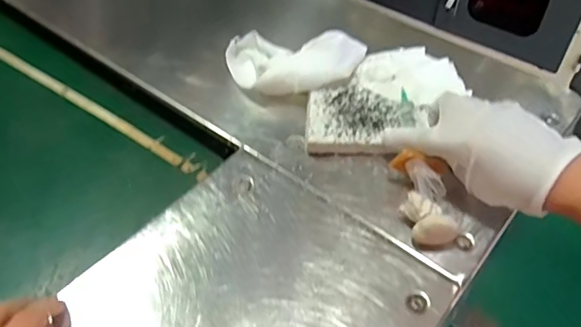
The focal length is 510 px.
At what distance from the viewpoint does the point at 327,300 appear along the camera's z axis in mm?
385

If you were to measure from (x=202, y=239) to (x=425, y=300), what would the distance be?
0.184m

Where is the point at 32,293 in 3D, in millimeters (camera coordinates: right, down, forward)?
(-218, 110, 427)

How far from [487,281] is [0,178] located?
1004mm

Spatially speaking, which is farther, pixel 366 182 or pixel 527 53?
pixel 527 53

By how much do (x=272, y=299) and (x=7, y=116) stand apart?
39.1 cm

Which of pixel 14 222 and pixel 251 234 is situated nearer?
pixel 251 234

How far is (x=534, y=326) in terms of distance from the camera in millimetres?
1092

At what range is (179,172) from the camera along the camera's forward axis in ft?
1.701

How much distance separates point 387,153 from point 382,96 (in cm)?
7.3

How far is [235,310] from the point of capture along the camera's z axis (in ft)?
1.251

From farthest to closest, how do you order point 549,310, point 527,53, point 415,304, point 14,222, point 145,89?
point 527,53
point 549,310
point 145,89
point 14,222
point 415,304

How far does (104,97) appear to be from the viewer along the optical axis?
592 mm

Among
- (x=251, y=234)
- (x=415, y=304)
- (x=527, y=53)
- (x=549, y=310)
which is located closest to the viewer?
(x=415, y=304)

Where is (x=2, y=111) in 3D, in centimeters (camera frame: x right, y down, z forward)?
(-32.9, -6.0, 57.9)

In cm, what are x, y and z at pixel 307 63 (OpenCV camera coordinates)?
(1.7, -10.1, 51.3)

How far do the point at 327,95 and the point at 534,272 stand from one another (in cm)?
79.9

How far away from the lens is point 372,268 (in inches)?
15.88

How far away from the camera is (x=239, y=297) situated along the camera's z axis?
389 mm

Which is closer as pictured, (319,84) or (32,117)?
(319,84)

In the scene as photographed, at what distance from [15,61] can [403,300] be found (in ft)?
1.825

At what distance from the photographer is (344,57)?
521 millimetres

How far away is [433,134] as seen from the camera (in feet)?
1.396
